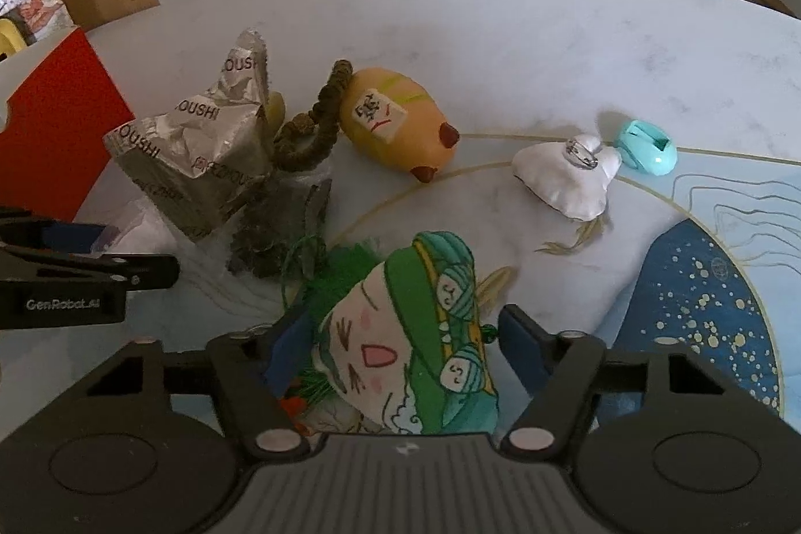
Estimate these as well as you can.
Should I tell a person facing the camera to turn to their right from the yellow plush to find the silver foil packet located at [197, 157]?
yes
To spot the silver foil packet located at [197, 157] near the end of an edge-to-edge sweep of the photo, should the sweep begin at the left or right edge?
right
